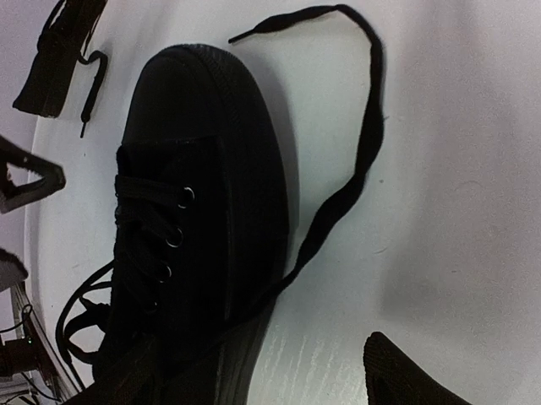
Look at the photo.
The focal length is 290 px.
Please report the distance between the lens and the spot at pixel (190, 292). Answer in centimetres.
Roughly 10.2cm.
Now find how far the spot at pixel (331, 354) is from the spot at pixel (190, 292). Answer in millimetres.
Roughly 65mm.
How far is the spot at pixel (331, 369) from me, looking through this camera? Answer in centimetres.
Roughly 11.1cm.
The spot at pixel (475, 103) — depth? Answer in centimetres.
Roughly 8.3cm.
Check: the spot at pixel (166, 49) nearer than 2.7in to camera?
No.
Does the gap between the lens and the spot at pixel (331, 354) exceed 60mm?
Yes.
